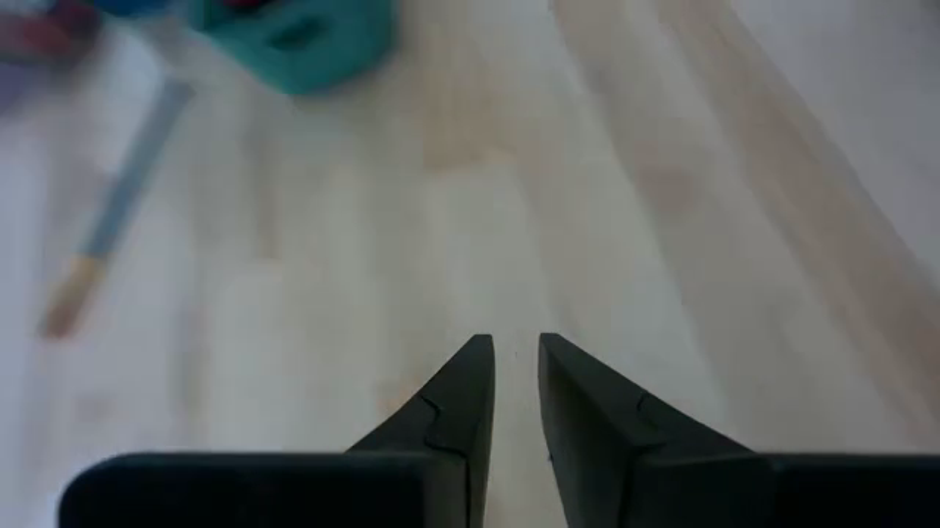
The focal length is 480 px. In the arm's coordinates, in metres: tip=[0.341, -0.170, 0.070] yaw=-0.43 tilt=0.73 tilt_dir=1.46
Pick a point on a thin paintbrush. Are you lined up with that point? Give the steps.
Thin paintbrush: at (85, 272)
Where the gripper would land, going straight down: (560, 387)
Gap right in the image ≈ -0.287 m
Gap up in the image ≈ 0.077 m
Image right, in the arm's axes = (cos(yaw), sin(yaw)) = (cos(-0.43), sin(-0.43)) = (0.909, -0.417)
Image up, in the arm's axes = (-sin(yaw), cos(yaw)) = (0.417, 0.909)
Move = gap right × image right + gap up × image up = -0.287 × (0.909, -0.417) + 0.077 × (0.417, 0.909) = (-0.229, 0.190) m
Goal = tip + move = (0.341, -0.170) + (-0.229, 0.190) = (0.112, 0.020) m
Length of the move = √((-0.229)² + 0.190²) = 0.298 m
Lined up (within 0.02 m)? 0.298 ≥ 0.02, so no
